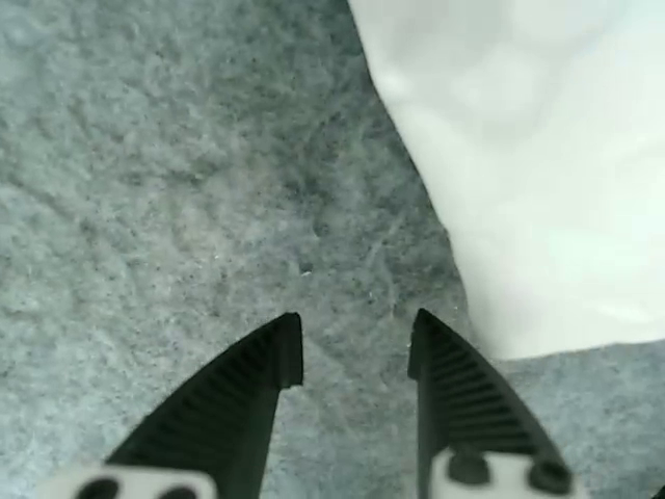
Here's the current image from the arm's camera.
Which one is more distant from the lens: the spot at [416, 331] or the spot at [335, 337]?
the spot at [335, 337]
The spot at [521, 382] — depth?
17.5 cm
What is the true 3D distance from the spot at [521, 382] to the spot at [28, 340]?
18.7 cm
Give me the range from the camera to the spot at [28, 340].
18.4 cm
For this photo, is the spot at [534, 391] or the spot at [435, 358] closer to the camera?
the spot at [435, 358]
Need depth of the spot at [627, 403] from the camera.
18.3 cm
